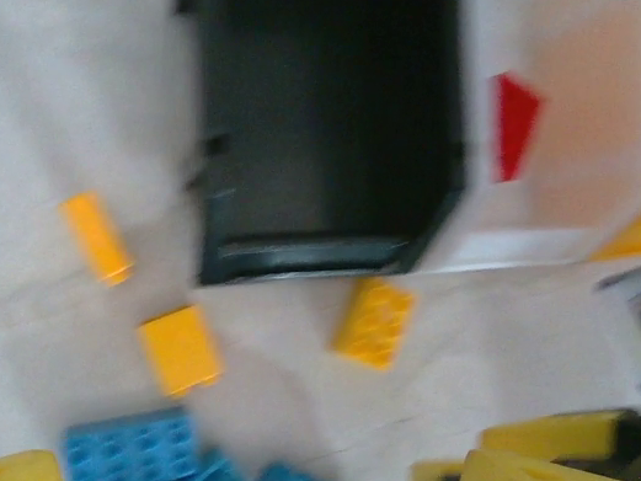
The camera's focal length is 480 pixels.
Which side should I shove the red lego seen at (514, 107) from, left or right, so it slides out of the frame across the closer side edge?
left
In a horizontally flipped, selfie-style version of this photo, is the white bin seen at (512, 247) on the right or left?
left
